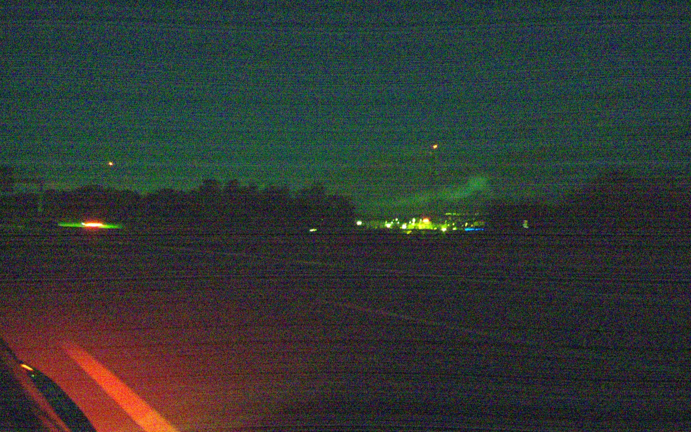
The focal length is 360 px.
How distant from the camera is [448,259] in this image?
11.0 metres

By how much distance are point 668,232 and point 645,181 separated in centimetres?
657

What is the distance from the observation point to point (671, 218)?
2425 cm

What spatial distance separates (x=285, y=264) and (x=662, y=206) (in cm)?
2628

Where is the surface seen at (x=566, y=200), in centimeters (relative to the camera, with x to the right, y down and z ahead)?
(1861, -116, 2950)

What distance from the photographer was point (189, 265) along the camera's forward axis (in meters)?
12.9

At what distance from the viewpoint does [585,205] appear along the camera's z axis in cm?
2659

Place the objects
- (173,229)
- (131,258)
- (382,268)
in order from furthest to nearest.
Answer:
(173,229), (131,258), (382,268)

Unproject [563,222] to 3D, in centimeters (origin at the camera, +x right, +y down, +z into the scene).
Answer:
(1749, 59, 2814)

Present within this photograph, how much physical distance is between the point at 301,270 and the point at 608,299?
25.2 ft

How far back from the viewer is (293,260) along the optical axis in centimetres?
1493

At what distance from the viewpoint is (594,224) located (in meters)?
26.2

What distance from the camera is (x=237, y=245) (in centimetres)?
1863

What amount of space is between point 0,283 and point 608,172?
116 feet

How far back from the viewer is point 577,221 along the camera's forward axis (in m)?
26.5

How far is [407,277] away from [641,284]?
508 centimetres

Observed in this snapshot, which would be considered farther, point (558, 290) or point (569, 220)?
point (569, 220)

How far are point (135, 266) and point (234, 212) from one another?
5067 cm

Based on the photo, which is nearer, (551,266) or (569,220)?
(551,266)

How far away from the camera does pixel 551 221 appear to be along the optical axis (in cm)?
3206

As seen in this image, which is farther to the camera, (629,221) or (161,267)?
(629,221)

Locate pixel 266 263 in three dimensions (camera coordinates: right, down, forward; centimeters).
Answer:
(-273, 177, 1337)

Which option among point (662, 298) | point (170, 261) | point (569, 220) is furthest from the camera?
point (569, 220)
